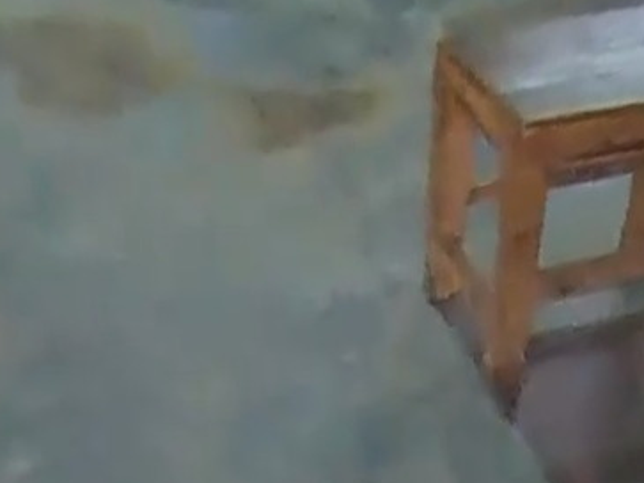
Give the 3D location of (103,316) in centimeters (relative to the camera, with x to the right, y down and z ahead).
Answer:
(-22.5, 7.8, 120.8)

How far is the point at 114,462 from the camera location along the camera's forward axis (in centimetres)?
99.7

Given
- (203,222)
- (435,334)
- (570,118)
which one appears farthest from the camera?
(203,222)

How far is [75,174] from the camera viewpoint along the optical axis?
1.44 m

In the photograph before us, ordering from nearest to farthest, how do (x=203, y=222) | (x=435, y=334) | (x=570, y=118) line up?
(x=570, y=118) → (x=435, y=334) → (x=203, y=222)

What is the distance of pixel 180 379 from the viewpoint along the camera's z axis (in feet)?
3.92

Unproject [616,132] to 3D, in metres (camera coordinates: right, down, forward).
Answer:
(0.241, -0.089, 0.938)

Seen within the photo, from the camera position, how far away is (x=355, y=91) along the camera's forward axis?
171.2cm

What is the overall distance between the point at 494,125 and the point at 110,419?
474mm

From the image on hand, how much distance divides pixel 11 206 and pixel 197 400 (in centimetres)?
37.2

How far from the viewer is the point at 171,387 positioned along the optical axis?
1199 mm

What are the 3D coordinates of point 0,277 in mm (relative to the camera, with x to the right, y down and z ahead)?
(-337, 39, 1234)

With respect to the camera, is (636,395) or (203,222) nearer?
(636,395)

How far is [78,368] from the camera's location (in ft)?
3.88

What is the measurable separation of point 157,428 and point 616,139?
0.48 m

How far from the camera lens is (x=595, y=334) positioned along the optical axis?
3.762 ft

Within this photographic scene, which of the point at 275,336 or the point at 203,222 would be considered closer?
the point at 275,336

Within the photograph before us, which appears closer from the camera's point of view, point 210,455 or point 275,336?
point 210,455

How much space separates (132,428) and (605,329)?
472 millimetres

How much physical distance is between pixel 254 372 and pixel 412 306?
0.18 m

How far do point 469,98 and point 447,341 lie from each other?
236 millimetres

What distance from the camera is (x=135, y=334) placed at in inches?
46.46

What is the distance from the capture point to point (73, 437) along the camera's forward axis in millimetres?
1024
